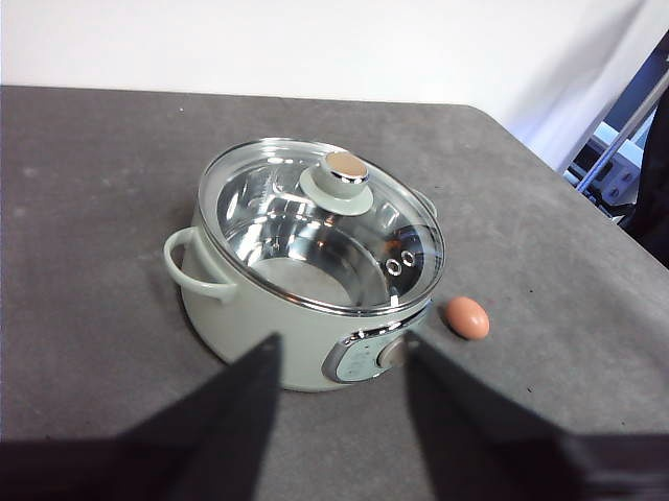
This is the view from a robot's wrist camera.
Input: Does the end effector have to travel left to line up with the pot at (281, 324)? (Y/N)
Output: Y
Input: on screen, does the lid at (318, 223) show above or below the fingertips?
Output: above
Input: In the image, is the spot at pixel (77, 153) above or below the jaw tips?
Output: above
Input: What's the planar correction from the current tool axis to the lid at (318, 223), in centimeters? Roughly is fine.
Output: 3 cm left, 9 cm down
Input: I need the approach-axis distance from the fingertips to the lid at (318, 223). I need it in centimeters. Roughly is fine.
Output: 40 cm
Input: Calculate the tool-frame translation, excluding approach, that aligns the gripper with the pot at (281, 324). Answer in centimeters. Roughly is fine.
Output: 5 cm left, 11 cm down
